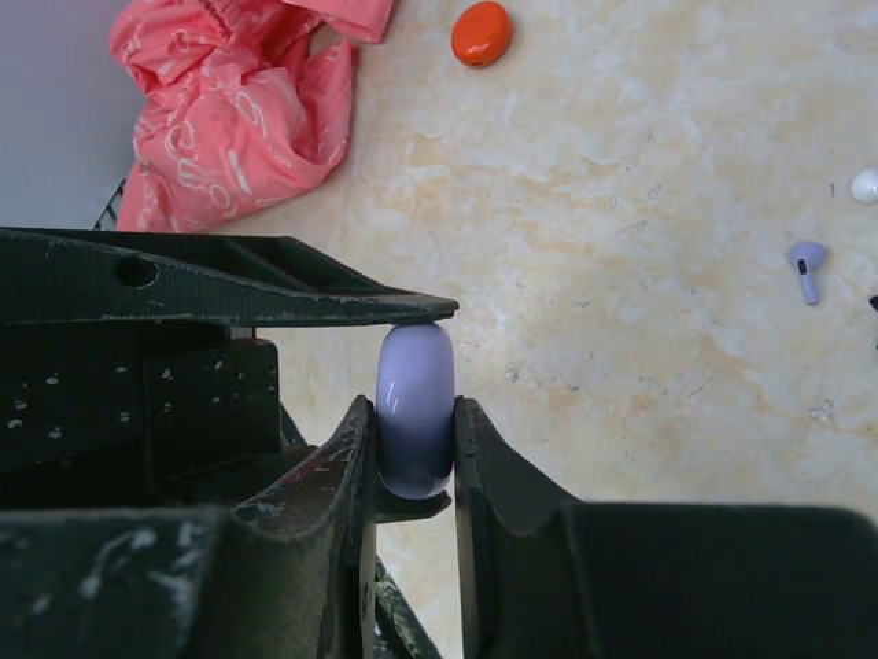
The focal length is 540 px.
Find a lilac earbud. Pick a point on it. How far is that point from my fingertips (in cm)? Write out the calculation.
Where the fingertips would meet: at (425, 407), depth: about 14.9 cm
Lilac earbud: at (805, 257), depth: about 27.4 cm
Forward = object depth - fingertip depth = 27.4 - 14.9 = 12.5 cm
Right of the fingertips: about 19.3 cm
Down from the fingertips: about -6.0 cm
Distance = sqrt(forward^2 + right^2 + down^2) = sqrt(12.5^2 + 19.3^2 + (-6.0)^2) = 23.8 cm
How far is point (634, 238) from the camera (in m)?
0.333
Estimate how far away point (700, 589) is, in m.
0.031
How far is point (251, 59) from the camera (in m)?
0.471
